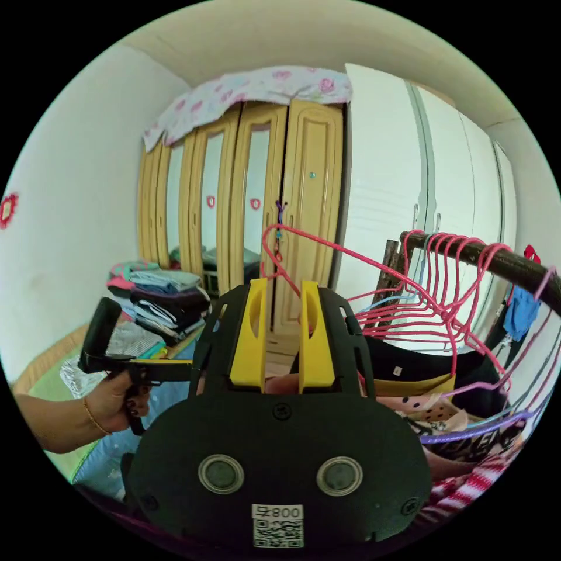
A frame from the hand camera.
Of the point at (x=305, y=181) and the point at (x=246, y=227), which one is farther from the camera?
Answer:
the point at (x=246, y=227)
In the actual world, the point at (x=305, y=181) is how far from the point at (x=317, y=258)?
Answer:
0.82 m
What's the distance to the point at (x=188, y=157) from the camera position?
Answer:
1.50 m
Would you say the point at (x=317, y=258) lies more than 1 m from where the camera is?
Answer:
yes
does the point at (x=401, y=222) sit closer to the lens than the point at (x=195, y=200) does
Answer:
yes
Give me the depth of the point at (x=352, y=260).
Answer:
1.58 m
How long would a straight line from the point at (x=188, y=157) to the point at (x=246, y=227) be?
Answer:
1.28 m
